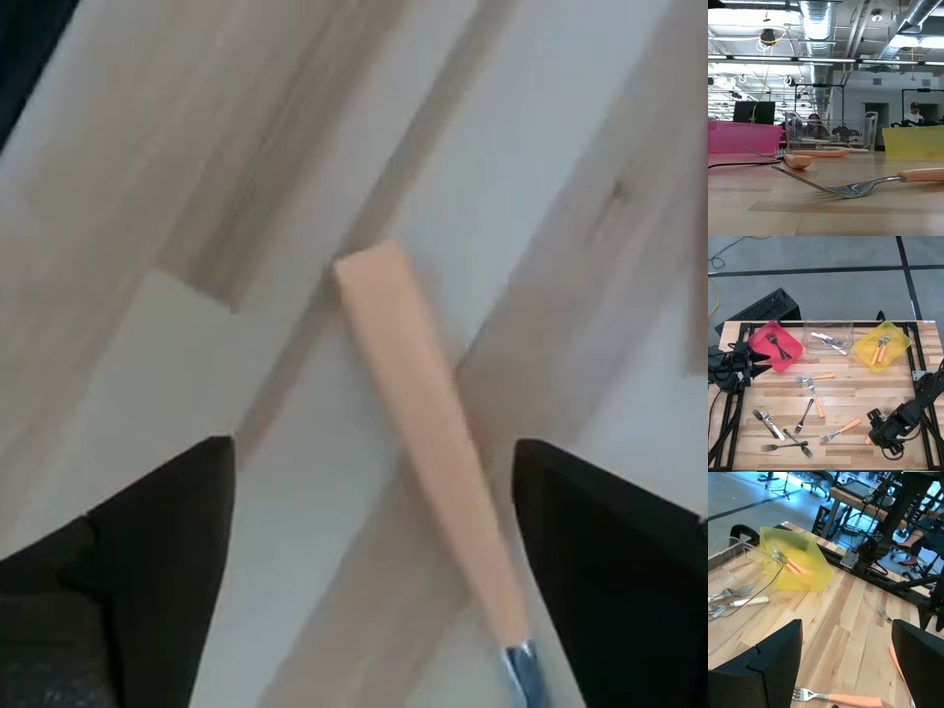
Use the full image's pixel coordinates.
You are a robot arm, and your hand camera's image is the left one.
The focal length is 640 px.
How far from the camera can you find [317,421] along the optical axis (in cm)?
17.5

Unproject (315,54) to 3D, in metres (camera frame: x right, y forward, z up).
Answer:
(-0.011, 0.172, 0.081)

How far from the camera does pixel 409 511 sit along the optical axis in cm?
17.5

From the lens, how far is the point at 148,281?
17.5cm

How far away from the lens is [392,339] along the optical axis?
171 millimetres

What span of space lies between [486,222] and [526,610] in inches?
4.16

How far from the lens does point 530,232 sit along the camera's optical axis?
17.2 centimetres

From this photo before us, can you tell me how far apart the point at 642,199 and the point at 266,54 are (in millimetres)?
108

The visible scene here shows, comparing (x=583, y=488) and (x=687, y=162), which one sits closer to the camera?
(x=583, y=488)

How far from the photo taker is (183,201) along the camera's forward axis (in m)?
0.17

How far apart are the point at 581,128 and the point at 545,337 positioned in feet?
0.18

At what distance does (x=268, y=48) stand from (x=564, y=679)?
0.623ft

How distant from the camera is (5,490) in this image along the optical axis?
177 mm

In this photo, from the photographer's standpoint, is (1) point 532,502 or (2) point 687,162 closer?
(1) point 532,502

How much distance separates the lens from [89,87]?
17.4 centimetres

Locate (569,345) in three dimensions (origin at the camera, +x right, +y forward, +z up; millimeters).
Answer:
(57, 173, 2)

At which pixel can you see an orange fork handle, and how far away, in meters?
(423, 433), 0.170 meters
